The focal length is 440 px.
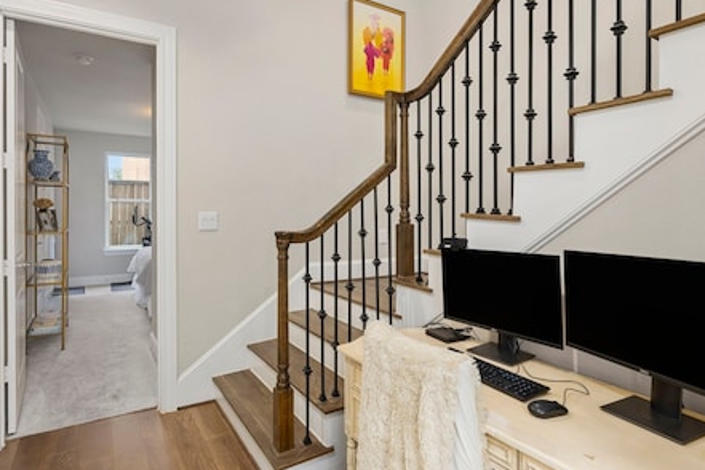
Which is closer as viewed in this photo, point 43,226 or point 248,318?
point 248,318

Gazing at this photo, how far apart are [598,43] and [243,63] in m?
2.27

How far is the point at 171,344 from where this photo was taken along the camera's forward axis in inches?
110

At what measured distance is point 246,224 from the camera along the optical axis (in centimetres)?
306

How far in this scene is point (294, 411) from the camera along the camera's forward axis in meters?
2.46

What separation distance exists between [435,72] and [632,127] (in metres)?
1.10

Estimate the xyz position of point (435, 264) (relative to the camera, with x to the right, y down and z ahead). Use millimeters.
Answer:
(405, 140, 2139)

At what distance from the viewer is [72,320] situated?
506 cm

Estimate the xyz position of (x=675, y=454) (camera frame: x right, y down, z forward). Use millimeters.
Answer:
(783, 531, 1082)

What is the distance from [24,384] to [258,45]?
290cm

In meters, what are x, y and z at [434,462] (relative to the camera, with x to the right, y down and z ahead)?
(0.22, 0.62, 1.23)

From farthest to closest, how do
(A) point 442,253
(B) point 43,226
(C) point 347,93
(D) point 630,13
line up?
(B) point 43,226, (C) point 347,93, (D) point 630,13, (A) point 442,253

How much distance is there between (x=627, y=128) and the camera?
1.43 metres

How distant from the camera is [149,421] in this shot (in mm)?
2742

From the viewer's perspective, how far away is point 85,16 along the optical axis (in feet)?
8.14

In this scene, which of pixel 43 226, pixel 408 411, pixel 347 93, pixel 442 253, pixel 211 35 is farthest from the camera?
pixel 43 226

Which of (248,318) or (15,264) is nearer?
(15,264)

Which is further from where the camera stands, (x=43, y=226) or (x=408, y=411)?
(x=43, y=226)

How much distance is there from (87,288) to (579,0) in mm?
7687

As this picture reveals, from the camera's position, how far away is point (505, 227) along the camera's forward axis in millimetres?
1884

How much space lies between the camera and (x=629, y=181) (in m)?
1.46

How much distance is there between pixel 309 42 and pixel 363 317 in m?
2.12

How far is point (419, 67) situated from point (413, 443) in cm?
330
